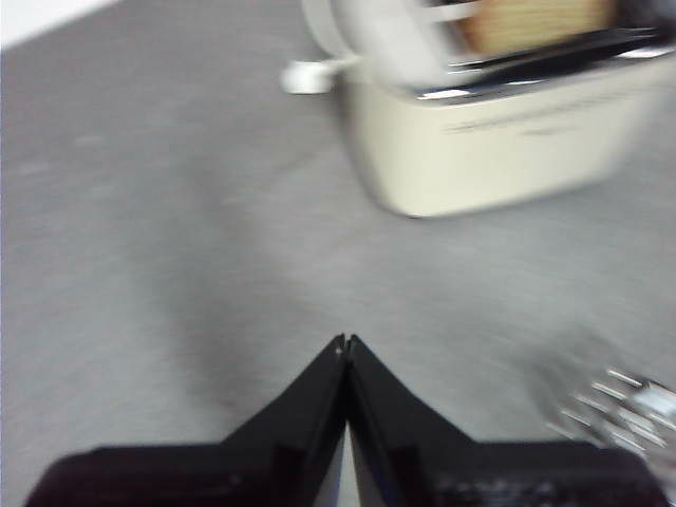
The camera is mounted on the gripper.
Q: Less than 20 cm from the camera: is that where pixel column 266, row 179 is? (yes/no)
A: No.
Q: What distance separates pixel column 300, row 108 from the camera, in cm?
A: Close to 54.9 cm.
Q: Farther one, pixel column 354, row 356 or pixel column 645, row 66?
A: Farther: pixel column 645, row 66
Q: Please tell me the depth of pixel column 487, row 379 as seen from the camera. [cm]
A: It's 40.9 cm away.
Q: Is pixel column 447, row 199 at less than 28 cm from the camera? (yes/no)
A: No.
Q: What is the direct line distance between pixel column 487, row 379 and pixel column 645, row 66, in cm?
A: It comes to 26.4 cm.
